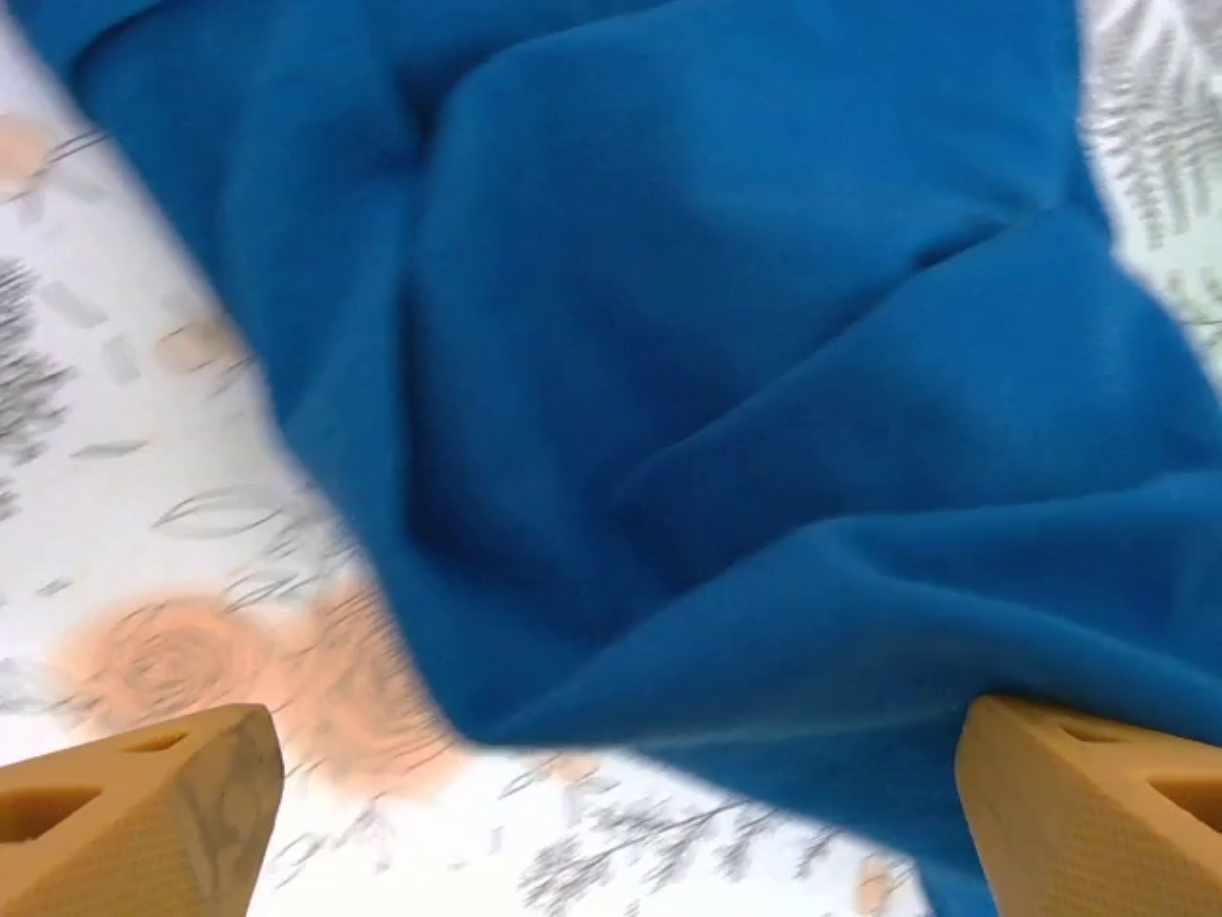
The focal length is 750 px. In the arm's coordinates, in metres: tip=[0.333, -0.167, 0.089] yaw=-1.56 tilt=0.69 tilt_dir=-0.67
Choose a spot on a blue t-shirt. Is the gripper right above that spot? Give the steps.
Blue t-shirt: pixel (732, 390)
Where the gripper would land: (603, 730)
Gap right in the image ≈ 0.032 m
Gap up in the image ≈ 0.048 m
Image right, in the arm's axes = (cos(yaw), sin(yaw)) = (cos(-1.56), sin(-1.56)) = (0.011, -1.000)
Image up, in the arm's axes = (-sin(yaw), cos(yaw)) = (1.000, 0.011)
Move = gap right * image right + gap up * image up = 0.032 * (0.011, -1.000) + 0.048 * (1.000, 0.011) = (0.048, -0.031) m
Target = tip + move = (0.333, -0.167) + (0.048, -0.031) = (0.381, -0.198) m
Distance to move = sqrt(0.048^2 + (-0.031)^2) = 0.057 m
Lined up (within 0.02 m)? 0.057 >= 0.02, so no
